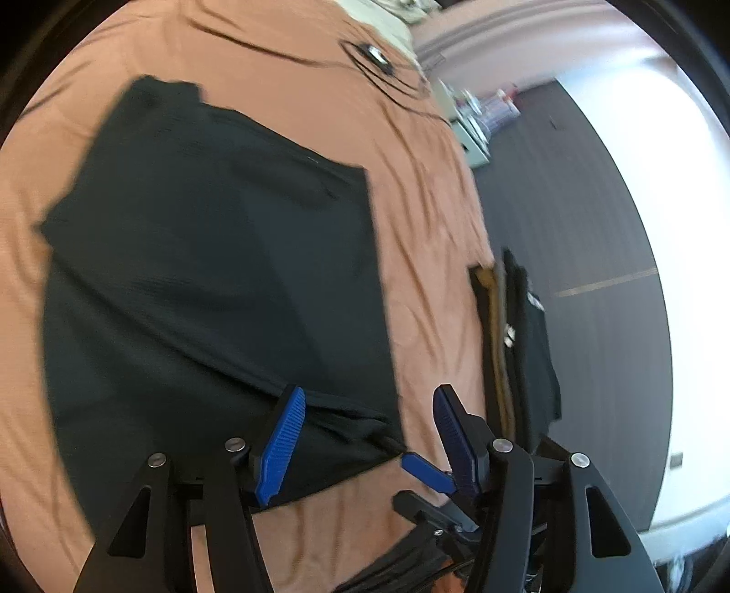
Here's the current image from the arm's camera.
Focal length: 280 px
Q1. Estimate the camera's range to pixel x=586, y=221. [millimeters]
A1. 1056

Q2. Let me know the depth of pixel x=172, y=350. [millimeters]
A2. 121

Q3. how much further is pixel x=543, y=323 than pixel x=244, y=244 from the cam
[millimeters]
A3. 397

